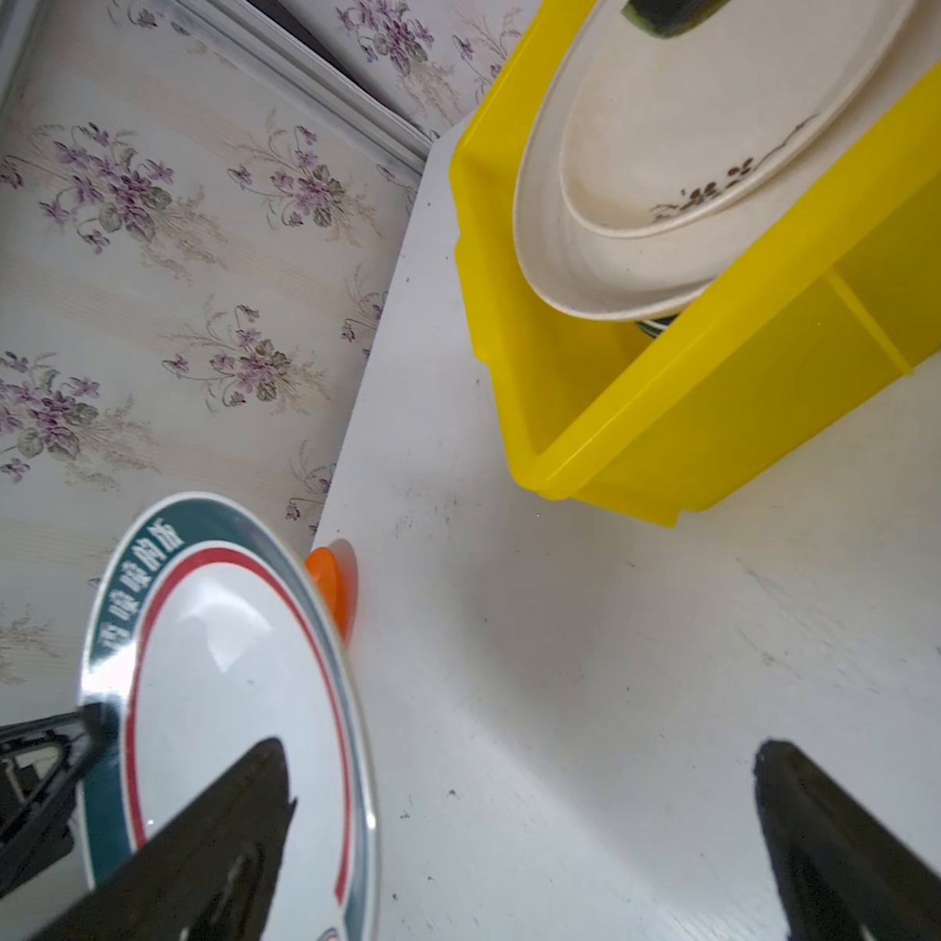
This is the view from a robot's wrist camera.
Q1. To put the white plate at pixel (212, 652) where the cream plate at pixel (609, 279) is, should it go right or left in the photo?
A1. Right.

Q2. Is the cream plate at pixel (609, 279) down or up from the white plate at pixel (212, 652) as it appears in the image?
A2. Up.

